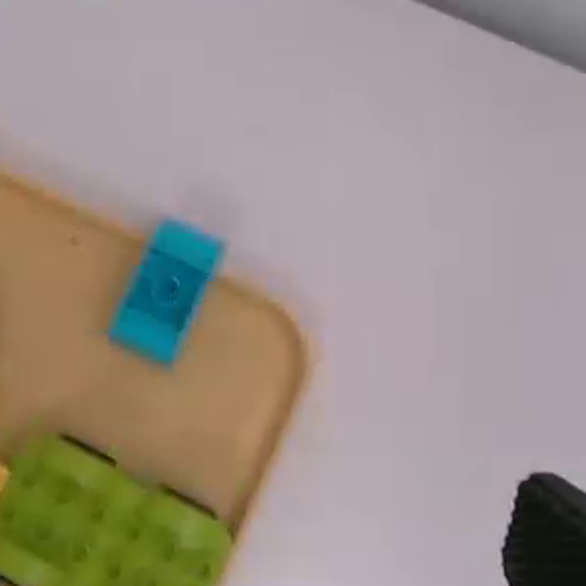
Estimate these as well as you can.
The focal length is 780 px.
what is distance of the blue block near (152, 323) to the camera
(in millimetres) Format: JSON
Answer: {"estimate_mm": 342}
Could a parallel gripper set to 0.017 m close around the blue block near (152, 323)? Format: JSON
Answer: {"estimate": false}
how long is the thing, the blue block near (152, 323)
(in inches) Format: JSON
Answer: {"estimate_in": 2.4}
